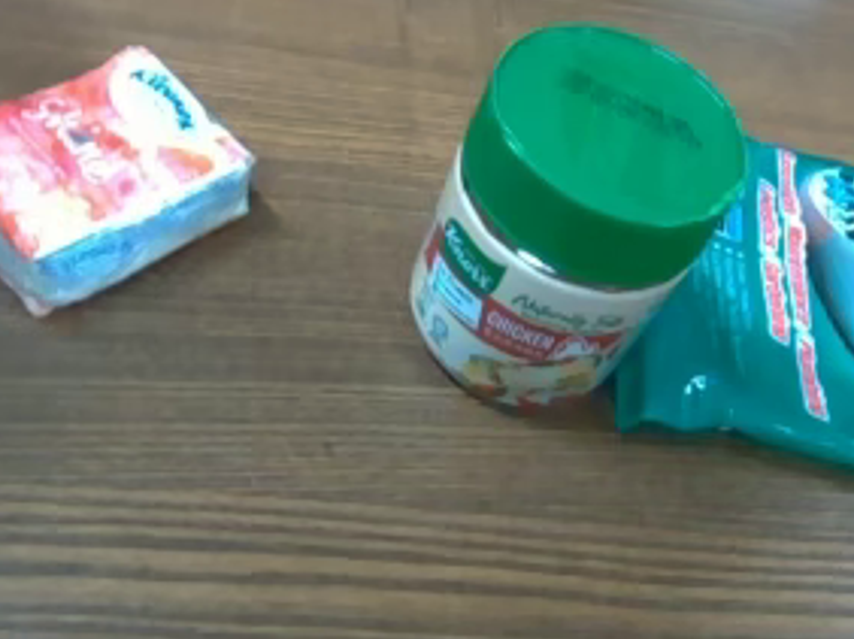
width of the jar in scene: 6.1 cm
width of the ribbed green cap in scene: 6.0 cm
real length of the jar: 10.2 cm
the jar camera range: 21.9 cm
